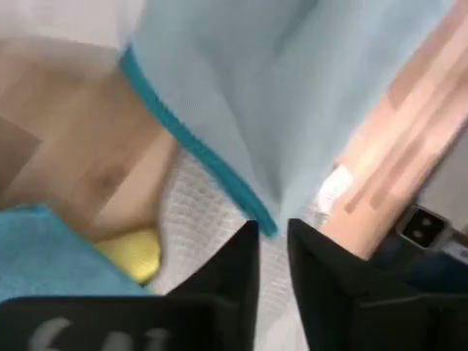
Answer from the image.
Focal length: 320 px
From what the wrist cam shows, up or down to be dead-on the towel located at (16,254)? down
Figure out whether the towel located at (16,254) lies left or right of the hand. left
